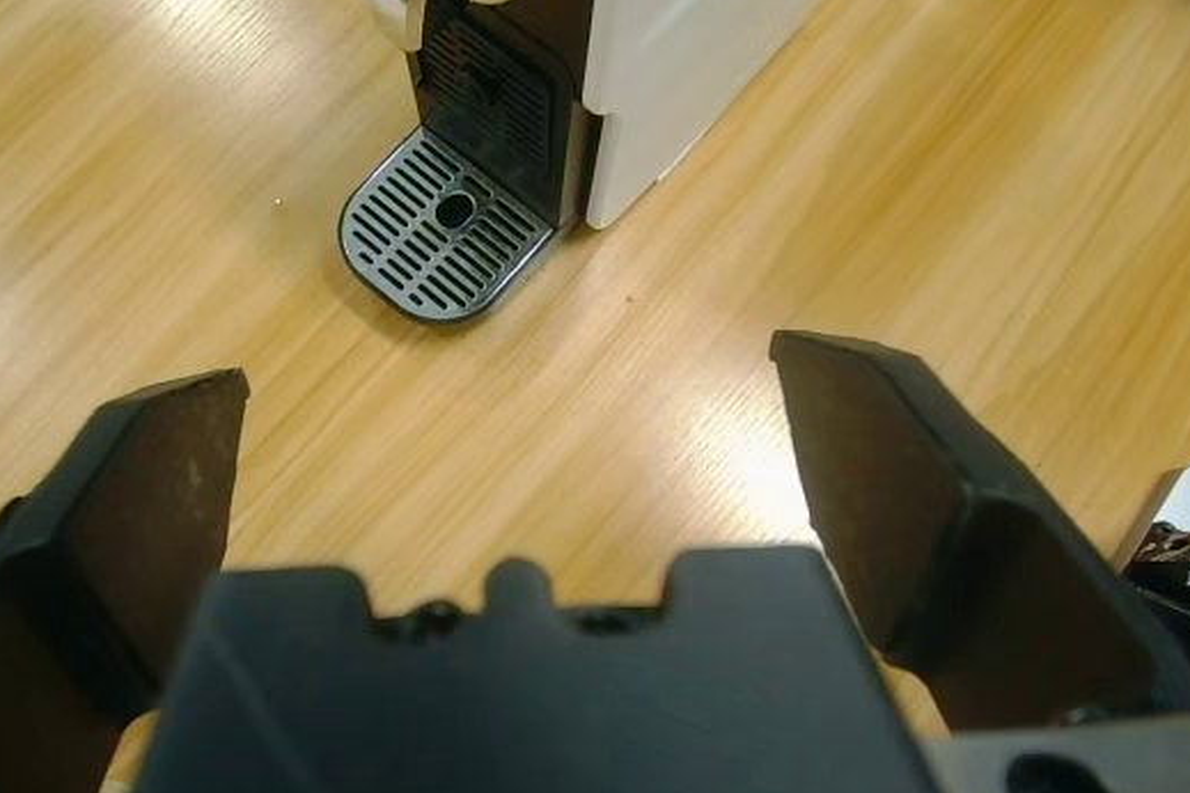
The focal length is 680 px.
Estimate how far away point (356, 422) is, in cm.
31.8
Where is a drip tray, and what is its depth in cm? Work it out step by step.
Location: (432, 230)
Edges: (368, 180), (502, 290)
Apparent size = √((502 - 368)² + (290 - 180)²) = 173 px
True size ≈ 8.2 cm
Depth = focal length · true size / apparent size = 680 · 8.2 / 173 = 32.2 cm
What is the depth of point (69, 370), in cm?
32.4
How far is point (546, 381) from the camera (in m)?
0.321
